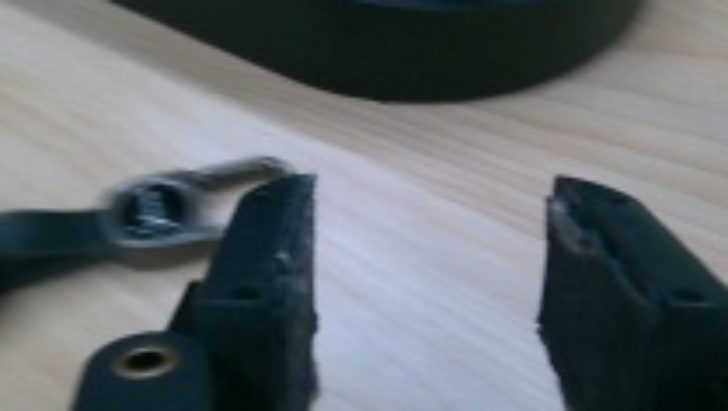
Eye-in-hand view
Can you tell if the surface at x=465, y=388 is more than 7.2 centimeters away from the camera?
Yes
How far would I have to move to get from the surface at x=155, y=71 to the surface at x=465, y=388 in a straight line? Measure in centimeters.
11.7 centimeters
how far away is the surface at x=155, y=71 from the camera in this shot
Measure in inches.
8.0 inches
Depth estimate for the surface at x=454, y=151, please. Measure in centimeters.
18.5 centimeters
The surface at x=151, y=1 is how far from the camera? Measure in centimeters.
20.7 centimeters
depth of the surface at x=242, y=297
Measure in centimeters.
7.5 centimeters
